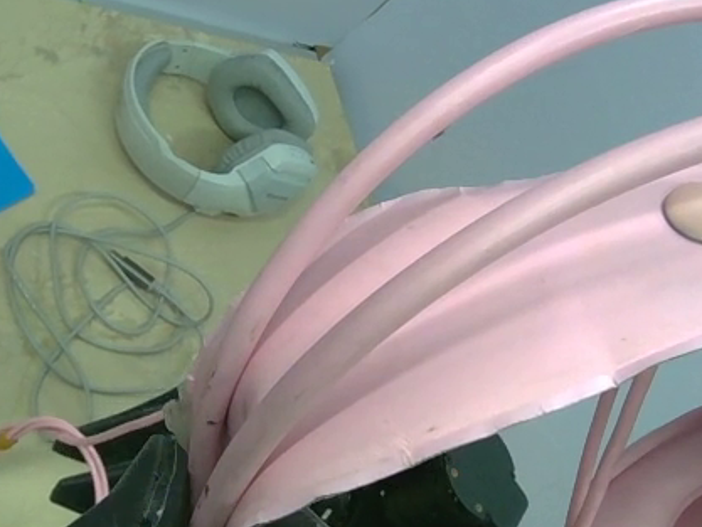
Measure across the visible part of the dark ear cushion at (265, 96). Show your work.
Actual span: about 10.1 cm
Edge pixels: (206, 96), (302, 96)
Span in the image = 302 - 206 = 96 px
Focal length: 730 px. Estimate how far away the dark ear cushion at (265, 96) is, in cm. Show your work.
Distance = focal length * actual span / span in the image = 730 * 10.1 / 96 = 76.8 cm
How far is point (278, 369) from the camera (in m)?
0.103
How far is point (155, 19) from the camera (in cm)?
76.5
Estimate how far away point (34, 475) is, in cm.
52.9
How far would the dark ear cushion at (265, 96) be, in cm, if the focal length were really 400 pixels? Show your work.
Distance = focal length * actual span / span in the image = 400 * 10.1 / 96 = 42.1 cm
